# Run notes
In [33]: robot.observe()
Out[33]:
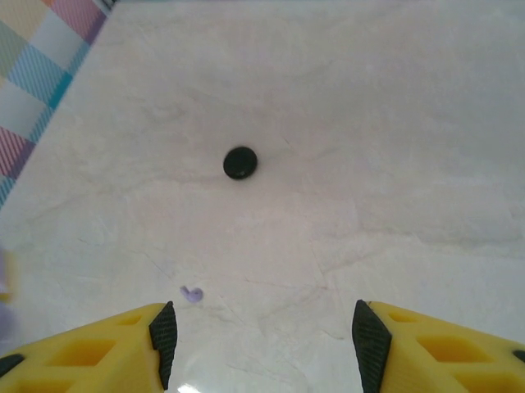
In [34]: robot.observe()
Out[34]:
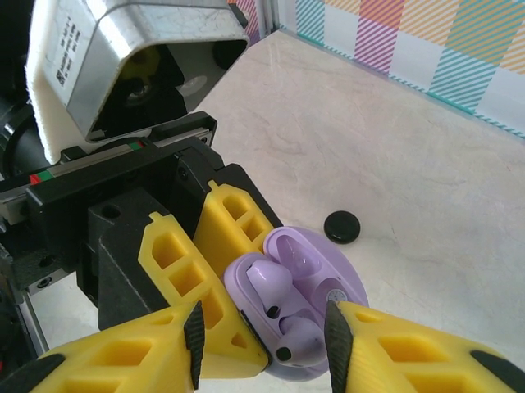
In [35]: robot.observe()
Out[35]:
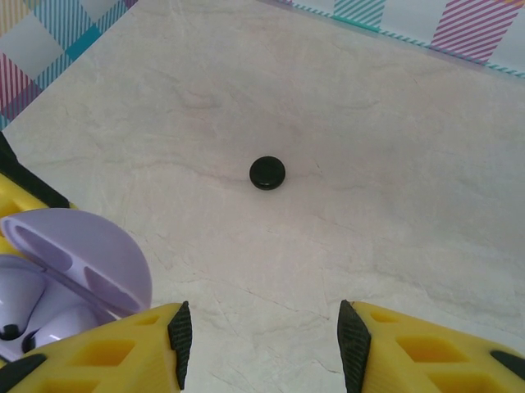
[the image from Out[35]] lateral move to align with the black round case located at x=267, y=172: 0.009 meters right.
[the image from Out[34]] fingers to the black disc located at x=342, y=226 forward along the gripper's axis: 0.311 meters.
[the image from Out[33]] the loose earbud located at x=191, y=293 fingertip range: 0.351 meters.
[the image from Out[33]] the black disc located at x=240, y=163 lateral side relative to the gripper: Left.
